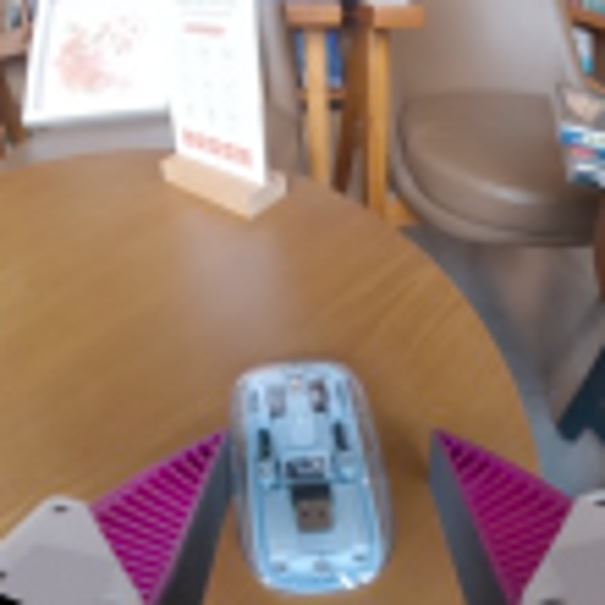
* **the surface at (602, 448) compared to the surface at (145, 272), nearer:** the surface at (145, 272)
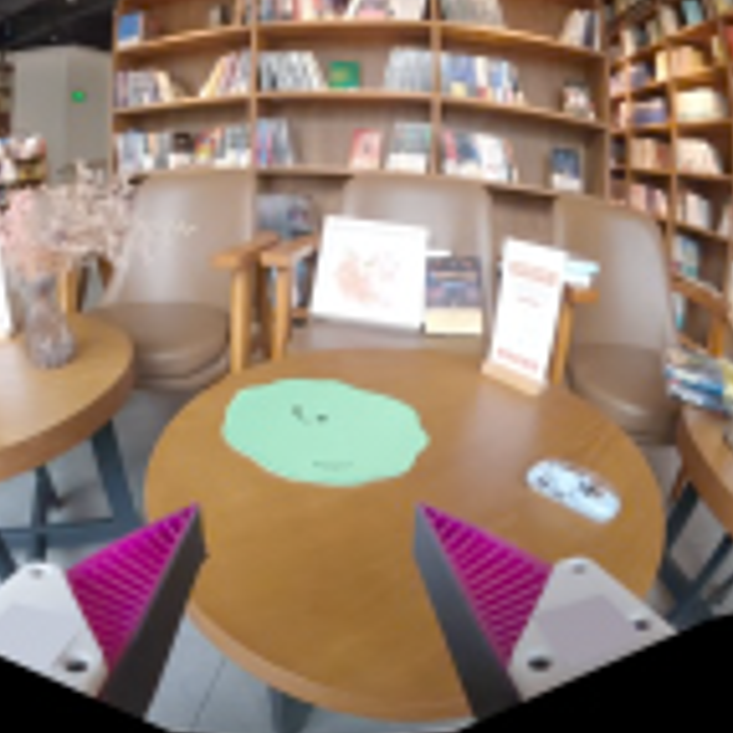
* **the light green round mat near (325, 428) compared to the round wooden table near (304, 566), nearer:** the round wooden table
